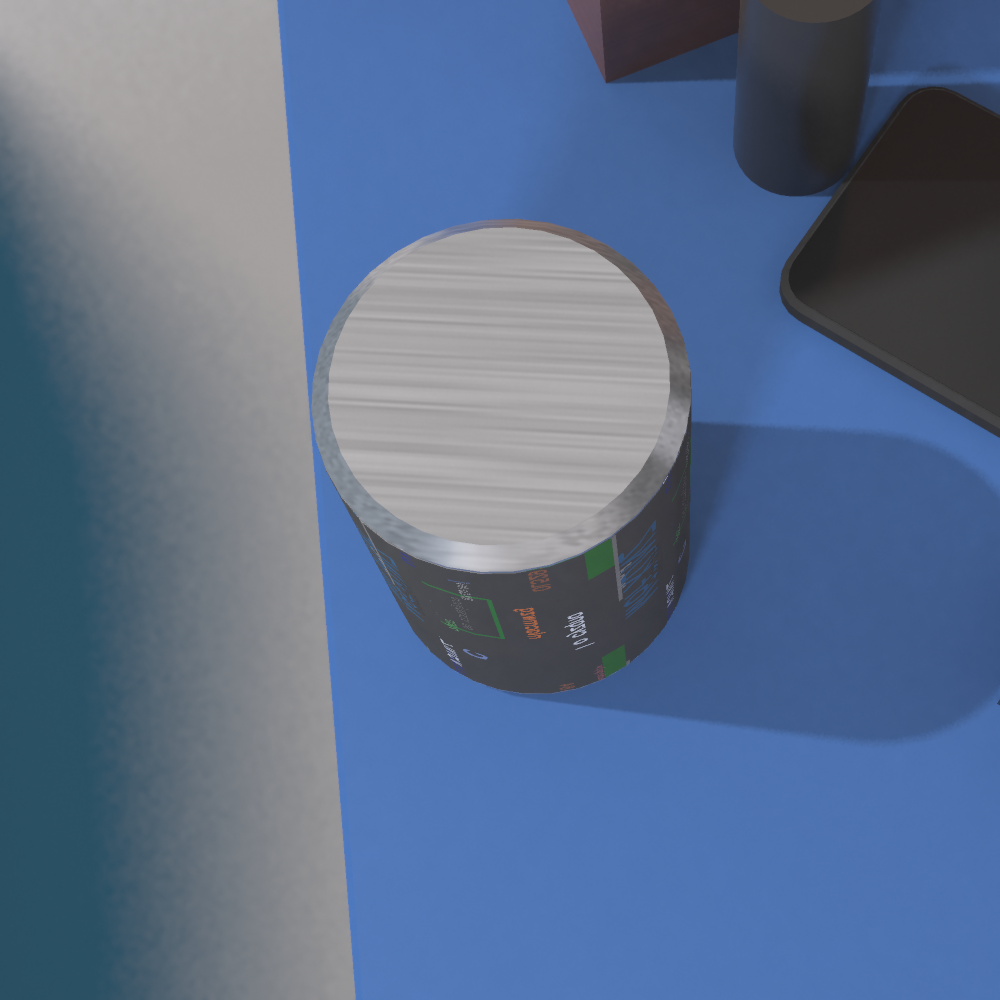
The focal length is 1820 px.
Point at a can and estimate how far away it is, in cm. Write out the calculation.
Position in the image: (514, 449)
Edge pixels: (321, 456), (690, 456)
Apparent span = 690 - 321 = 369 px
Real span ≈ 7.2 cm
Distance = focal length × real span / apparent span = 1820 × 7.2 / 369 = 35.5 cm
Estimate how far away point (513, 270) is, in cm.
35.7
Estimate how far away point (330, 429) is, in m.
0.35
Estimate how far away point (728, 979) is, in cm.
41.5
